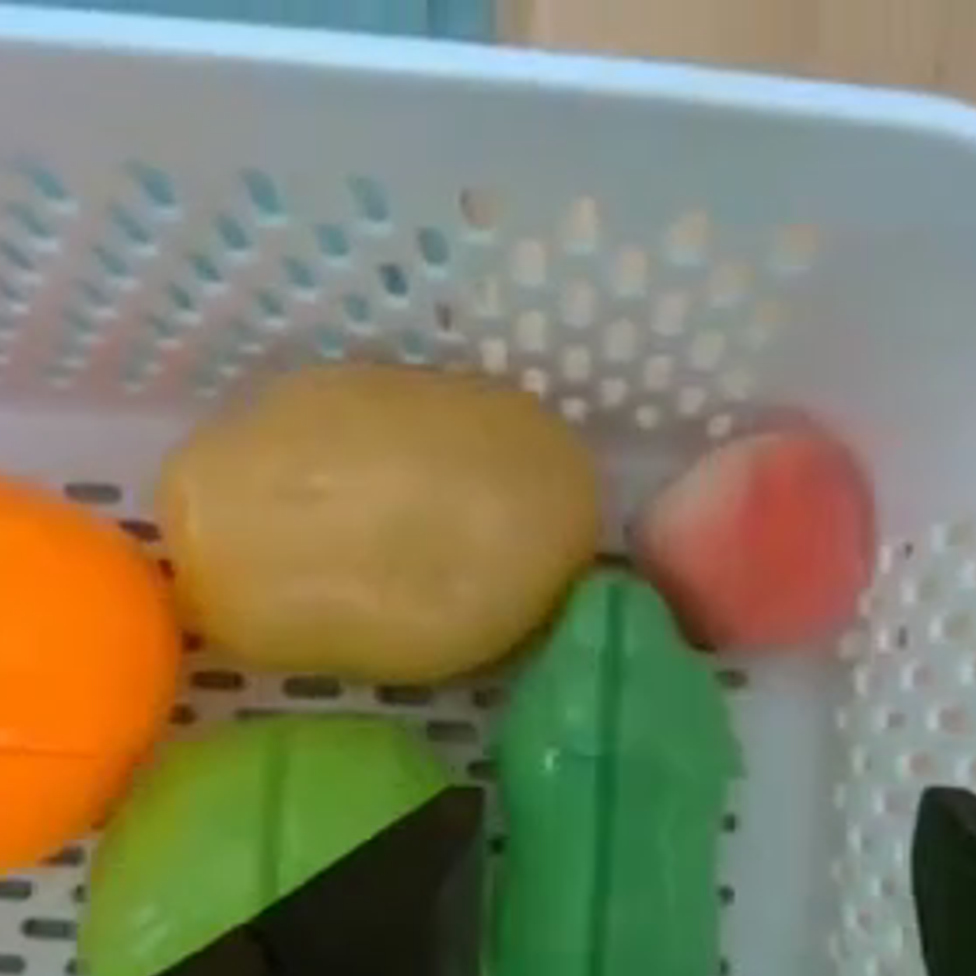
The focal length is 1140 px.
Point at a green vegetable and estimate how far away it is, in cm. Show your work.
Position in the image: (257, 802)
Endpoints: (86, 914), (377, 720)
Size in the image = sqrt((377 - 86)**2 + (914 - 720)**2) = 350 px
Physical size ~ 4.2 cm
Distance from the camera = focal length * physical size / size in the image = 1140 * 4.2 / 350 = 13.7 cm
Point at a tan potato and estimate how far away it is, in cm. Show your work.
Position in the image: (379, 508)
Endpoints: (162, 522), (599, 522)
Size in the image = 599 - 162 = 437 px
Physical size ~ 5.6 cm
Distance from the camera = focal length * physical size / size in the image = 1140 * 5.6 / 437 = 14.6 cm
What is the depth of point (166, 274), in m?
0.132
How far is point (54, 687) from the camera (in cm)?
12.8
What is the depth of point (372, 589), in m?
0.141
